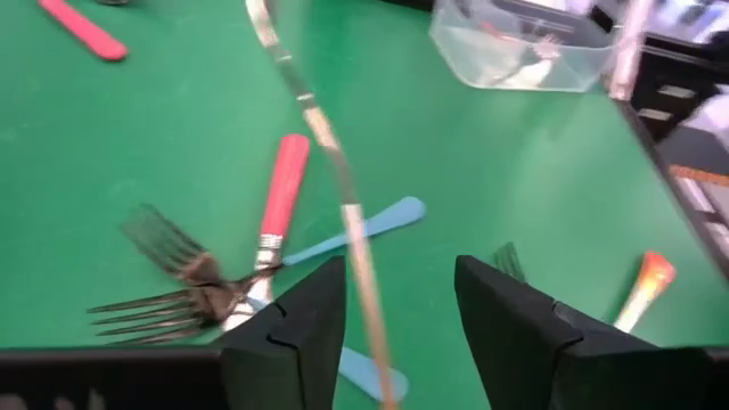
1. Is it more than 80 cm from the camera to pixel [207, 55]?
no
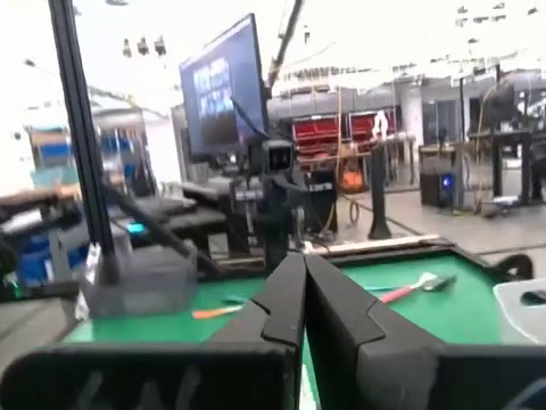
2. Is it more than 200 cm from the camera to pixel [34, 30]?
yes
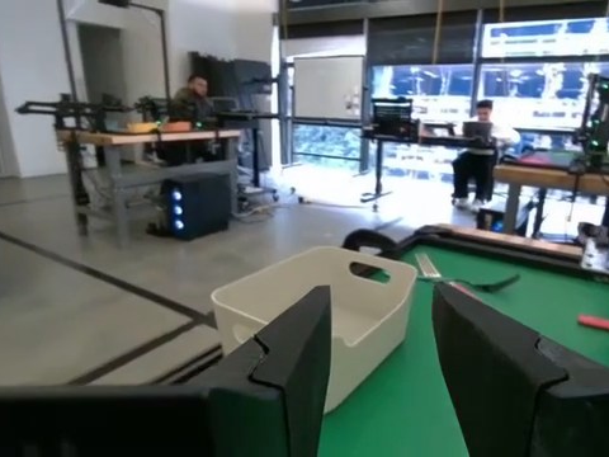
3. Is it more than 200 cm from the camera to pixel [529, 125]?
yes
